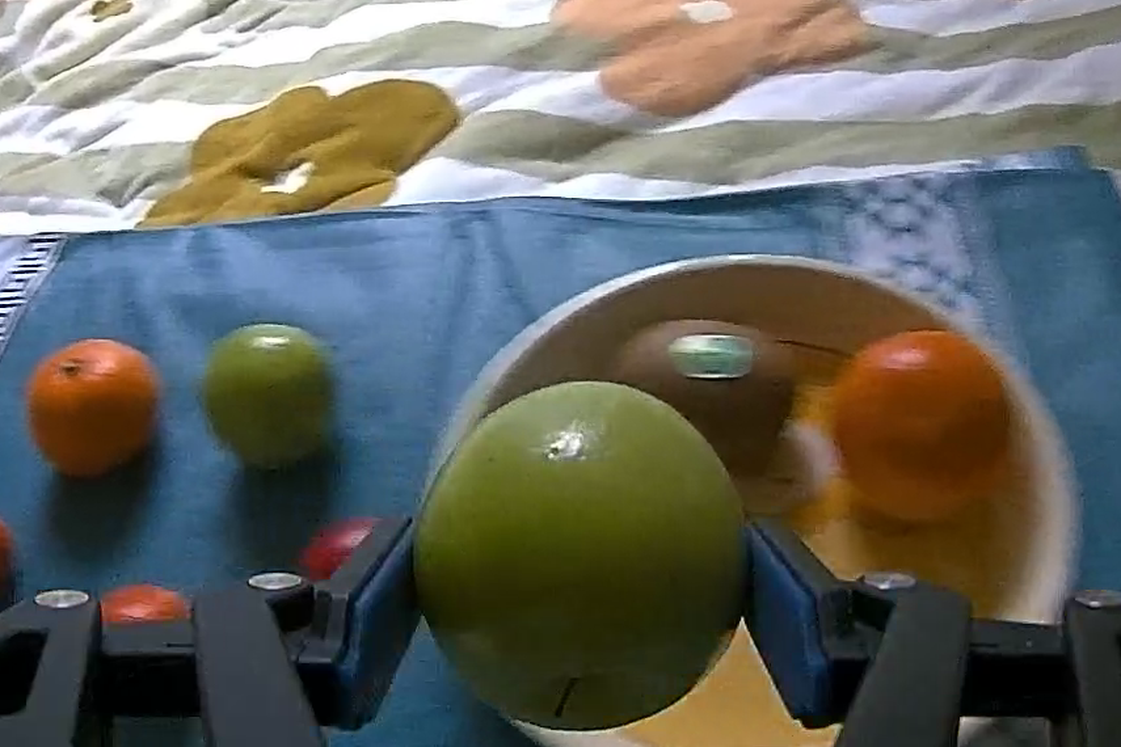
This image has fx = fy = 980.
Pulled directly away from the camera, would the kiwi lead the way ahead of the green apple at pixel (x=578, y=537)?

Yes

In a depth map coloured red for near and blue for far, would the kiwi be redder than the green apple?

No

